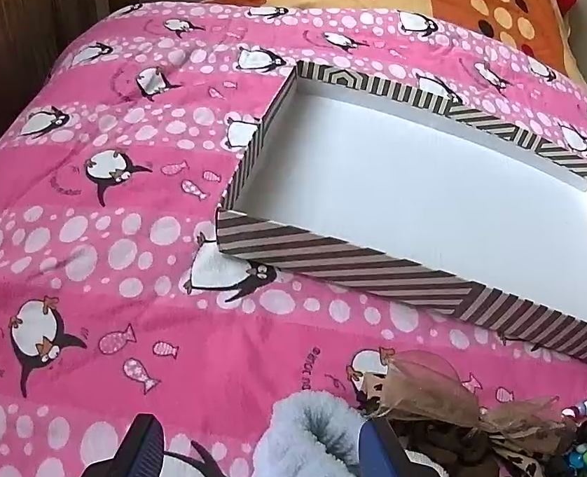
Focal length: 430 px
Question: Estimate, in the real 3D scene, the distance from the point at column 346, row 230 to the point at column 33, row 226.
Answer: 20.7 cm

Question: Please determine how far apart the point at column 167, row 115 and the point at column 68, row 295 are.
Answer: 19.1 cm

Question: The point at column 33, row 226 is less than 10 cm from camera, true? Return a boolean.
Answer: false

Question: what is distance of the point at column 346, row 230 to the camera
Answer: 28.4 cm

